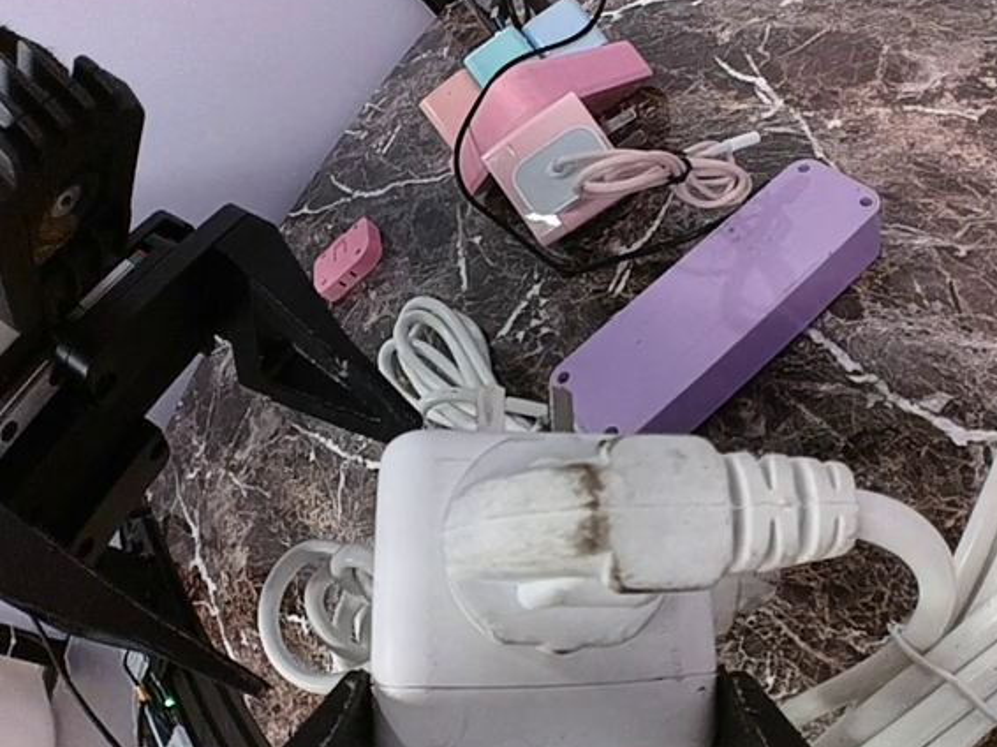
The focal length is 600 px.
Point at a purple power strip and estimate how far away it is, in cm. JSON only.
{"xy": [714, 319], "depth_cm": 22.9}
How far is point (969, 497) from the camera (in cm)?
18.2
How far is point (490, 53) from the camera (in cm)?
33.7
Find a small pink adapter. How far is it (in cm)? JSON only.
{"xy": [354, 252], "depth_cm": 45.3}
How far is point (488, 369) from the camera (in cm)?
31.2
